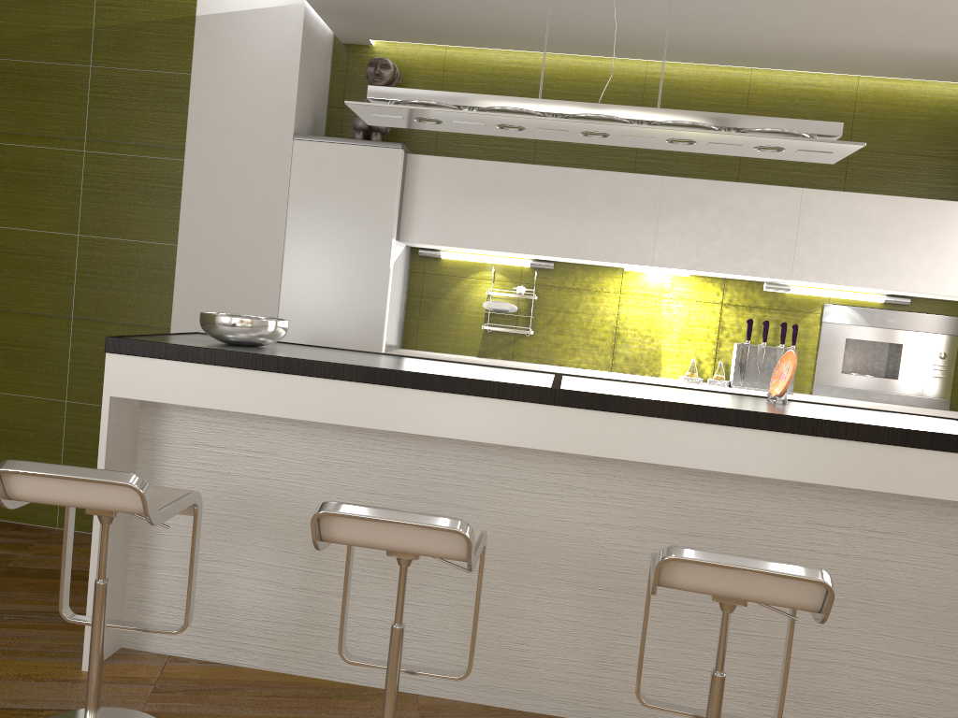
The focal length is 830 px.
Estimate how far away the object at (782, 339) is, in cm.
408.9
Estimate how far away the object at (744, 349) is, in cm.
411.1
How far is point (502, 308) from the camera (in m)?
4.272
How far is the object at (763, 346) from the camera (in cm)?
410.0
